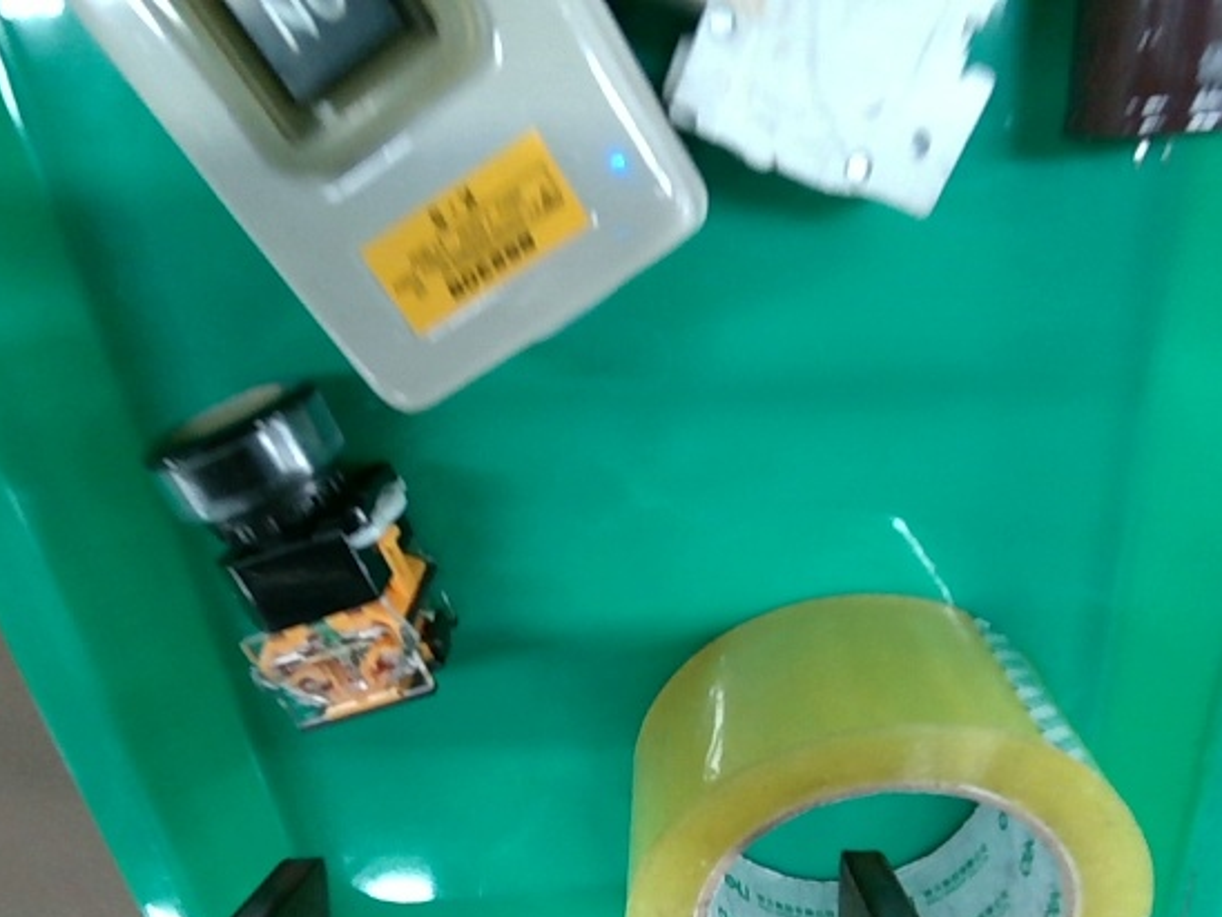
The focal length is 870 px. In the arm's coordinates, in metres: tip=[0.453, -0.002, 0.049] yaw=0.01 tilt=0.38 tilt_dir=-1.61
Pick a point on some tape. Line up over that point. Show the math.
Tape: at (830, 701)
Where the gripper would land: (604, 694)
Gap right in the image ≈ 0.048 m
Gap up in the image ≈ 0.024 m
Image right, in the arm's axes = (cos(yaw), sin(yaw)) = (cos(0.01), sin(0.01)) = (1.000, 0.010)
Image up, in the arm's axes = (-sin(yaw), cos(yaw)) = (-0.010, 1.000)
Move = gap right · image right + gap up · image up = 0.048 · (1.000, 0.010) + 0.024 · (-0.010, 1.000) = (0.048, 0.024) m
Target = tip + move = (0.453, -0.002) + (0.048, 0.024) = (0.501, 0.022) m
Distance to move = √(0.048² + 0.024²) = 0.054 m
Lined up before the move (within 0.02 m)? 0.054 ≥ 0.02, so no
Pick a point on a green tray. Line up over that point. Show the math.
Green tray: at (1053, 402)
Where the gripper would land: (604, 694)
Gap right in the image ≈ 0.097 m
Gap up in the image ≈ 0.073 m
Image right, in the arm's axes = (cos(yaw), sin(yaw)) = (cos(0.01), sin(0.01)) = (1.000, 0.010)
Image up, in the arm's axes = (-sin(yaw), cos(yaw)) = (-0.010, 1.000)
Move = gap right · image right + gap up · image up = 0.097 · (1.000, 0.010) + 0.073 · (-0.010, 1.000) = (0.096, 0.074) m
Target = tip + move = (0.453, -0.002) + (0.096, 0.074) = (0.549, 0.072) m
Distance to move = √(0.096² + 0.074²) = 0.121 m
Lined up before the move (within 0.02 m)? 0.121 ≥ 0.02, so no
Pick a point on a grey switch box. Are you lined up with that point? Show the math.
Grey switch box: at (311, 43)
Where the gripper would land: (604, 694)
Gap right in the image ≈ -0.029 m
Gap up in the image ≈ 0.138 m
Image right, in the arm's axes = (cos(yaw), sin(yaw)) = (cos(0.01), sin(0.01)) = (1.000, 0.010)
Image up, in the arm's axes = (-sin(yaw), cos(yaw)) = (-0.010, 1.000)
Move = gap right · image right + gap up · image up = -0.029 · (1.000, 0.010) + 0.138 · (-0.010, 1.000) = (-0.030, 0.138) m
Target = tip + move = (0.453, -0.002) + (-0.030, 0.138) = (0.423, 0.136) m
Distance to move = √((-0.030)² + 0.138²) = 0.141 m
Lined up (within 0.02 m)? 0.141 ≥ 0.02, so no
